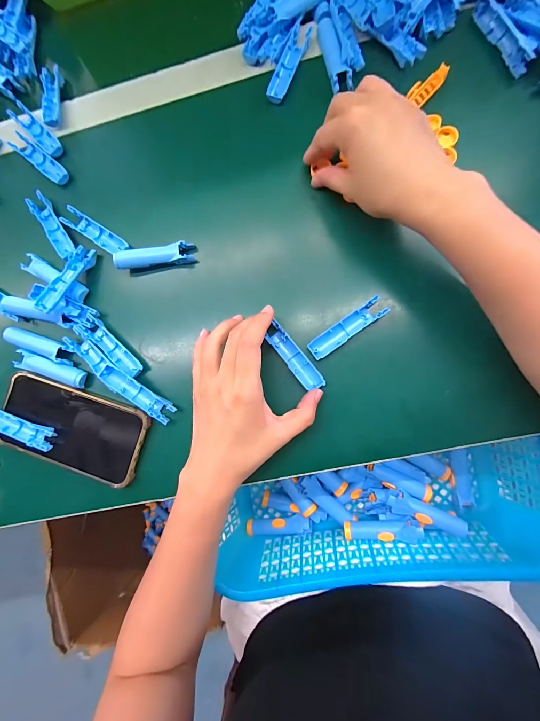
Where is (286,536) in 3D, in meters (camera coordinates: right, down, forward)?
(0.021, 0.218, 0.375)

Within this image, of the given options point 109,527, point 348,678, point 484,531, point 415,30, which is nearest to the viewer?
point 348,678

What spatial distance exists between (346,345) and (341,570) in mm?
230

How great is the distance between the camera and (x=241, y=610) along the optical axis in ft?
1.174

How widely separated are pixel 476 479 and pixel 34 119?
2.113 ft

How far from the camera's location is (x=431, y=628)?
0.262 meters

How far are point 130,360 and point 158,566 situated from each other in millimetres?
188

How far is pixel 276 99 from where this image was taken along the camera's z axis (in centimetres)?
29.8

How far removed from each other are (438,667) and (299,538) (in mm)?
161

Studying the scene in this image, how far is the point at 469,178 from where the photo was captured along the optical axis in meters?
0.203

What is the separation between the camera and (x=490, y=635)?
0.242 m

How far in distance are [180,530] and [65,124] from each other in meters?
0.434

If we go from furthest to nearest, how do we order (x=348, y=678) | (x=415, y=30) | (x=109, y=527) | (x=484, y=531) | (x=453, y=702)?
(x=109, y=527)
(x=484, y=531)
(x=415, y=30)
(x=348, y=678)
(x=453, y=702)

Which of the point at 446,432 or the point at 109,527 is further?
the point at 109,527

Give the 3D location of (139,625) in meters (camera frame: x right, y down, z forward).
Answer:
(-0.116, 0.234, 0.267)

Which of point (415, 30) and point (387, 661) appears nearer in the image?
point (387, 661)

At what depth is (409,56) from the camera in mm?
279

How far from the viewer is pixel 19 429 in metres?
0.292

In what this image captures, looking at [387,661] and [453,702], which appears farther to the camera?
[387,661]

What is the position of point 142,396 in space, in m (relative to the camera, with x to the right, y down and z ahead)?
(-0.123, 0.035, 0.291)

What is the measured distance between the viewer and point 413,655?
0.818 feet

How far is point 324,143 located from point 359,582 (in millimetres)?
398

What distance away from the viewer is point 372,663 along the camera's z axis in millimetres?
251
